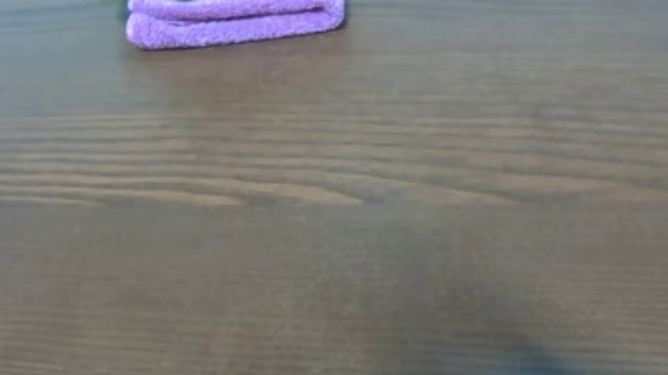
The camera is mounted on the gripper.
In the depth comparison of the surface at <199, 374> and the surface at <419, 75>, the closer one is the surface at <199, 374>.
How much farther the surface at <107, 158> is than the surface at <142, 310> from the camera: 8 cm.
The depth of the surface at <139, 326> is 25 cm.
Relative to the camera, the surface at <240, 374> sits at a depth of 22 cm.
